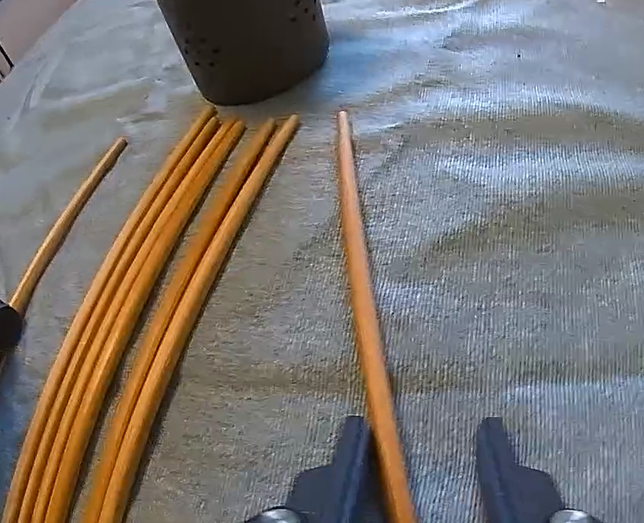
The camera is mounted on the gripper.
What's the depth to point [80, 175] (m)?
approx. 0.238 meters

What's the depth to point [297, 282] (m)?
approx. 0.160 meters

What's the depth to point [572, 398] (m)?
approx. 0.114 meters

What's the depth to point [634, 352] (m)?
approx. 0.115 meters

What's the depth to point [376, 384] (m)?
approx. 0.127 meters

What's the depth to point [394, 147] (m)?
approx. 0.182 meters

